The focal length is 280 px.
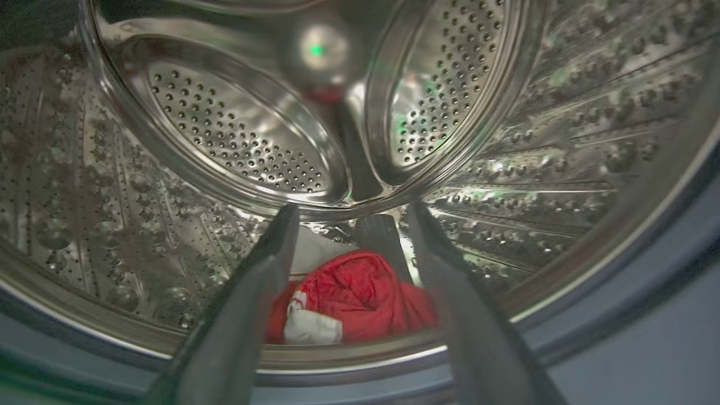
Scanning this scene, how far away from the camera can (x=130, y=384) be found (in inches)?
5.43

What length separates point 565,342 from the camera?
0.156m

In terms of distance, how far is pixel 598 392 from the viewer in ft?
0.432

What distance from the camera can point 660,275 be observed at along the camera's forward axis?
0.423 ft

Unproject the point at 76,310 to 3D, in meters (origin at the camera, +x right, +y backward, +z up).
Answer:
(-0.145, -0.135, -0.060)

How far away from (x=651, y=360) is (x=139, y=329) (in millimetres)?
265

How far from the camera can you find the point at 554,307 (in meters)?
0.169

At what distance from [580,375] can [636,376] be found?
26 mm

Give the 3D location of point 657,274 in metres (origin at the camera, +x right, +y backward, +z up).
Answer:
(0.149, -0.130, -0.040)

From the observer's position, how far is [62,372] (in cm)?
11.8

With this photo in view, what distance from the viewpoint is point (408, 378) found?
0.187 meters

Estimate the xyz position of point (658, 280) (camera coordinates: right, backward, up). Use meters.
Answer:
(0.148, -0.129, -0.043)

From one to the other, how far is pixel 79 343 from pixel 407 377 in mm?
190

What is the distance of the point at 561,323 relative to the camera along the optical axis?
0.163 metres

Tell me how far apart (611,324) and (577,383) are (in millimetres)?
36

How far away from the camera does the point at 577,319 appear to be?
15.7cm

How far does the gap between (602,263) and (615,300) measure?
0.021m
